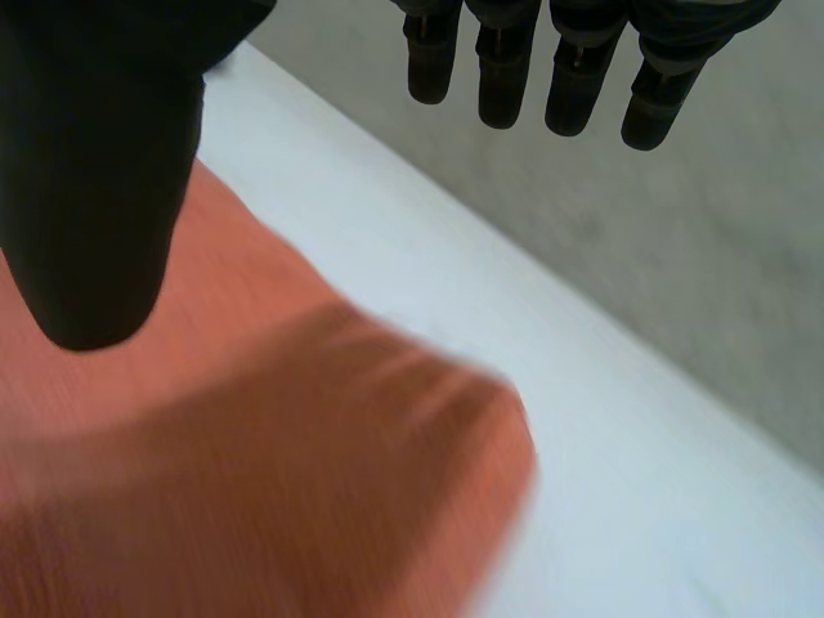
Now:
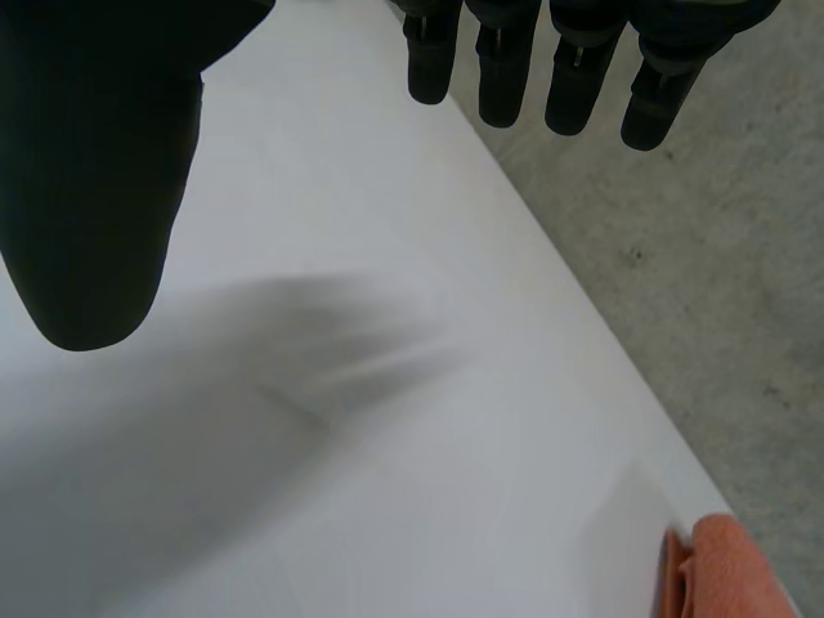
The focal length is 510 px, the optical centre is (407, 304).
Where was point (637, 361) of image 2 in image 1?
[625, 321]
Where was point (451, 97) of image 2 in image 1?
[366, 131]
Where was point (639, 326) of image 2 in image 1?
[615, 288]
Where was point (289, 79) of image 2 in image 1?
[211, 152]
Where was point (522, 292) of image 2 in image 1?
[500, 290]
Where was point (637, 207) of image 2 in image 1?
[575, 179]
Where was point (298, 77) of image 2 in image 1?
[219, 148]
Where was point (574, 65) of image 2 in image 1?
on the gripper
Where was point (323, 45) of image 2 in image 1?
[233, 114]
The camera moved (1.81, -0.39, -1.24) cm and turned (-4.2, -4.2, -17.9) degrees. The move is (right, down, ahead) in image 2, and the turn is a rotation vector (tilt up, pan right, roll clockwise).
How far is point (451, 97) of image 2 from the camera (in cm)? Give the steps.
Match in image 1: (366, 131)
Lens distortion: small
Without the rotation = (366, 131) rotated by (4.2, 4.2, 17.9) degrees = (465, 90)
Shift in x = 465 − 451 = 14 px
Pixels from centre = 465 − 407 = 58 px
Depth = (focal length × move right − pixels from centre × move ahead) ÷ shift = (510 × 1.81 − 58 × (-1.24)) ÷ 14 = (923.1 − (-71.92)) ÷ 14 = 995.02 ÷ 14 = 71.1 cm
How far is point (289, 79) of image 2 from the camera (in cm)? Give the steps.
Match in image 1: (211, 152)
Lens distortion: small
Without the rotation = (211, 152) rotated by (4.2, 4.2, 17.9) degrees = (309, 67)
Shift in x = 309 − 289 = 20 px
Pixels from centre = 309 − 407 = -98 px
Depth = (focal length × move right − pixels from centre × move ahead) ÷ shift = (510 × 1.81 − (-98) × (-1.24)) ÷ 20 = (923.1 − 121.52) ÷ 20 = 801.58 ÷ 20 = 40.1 cm
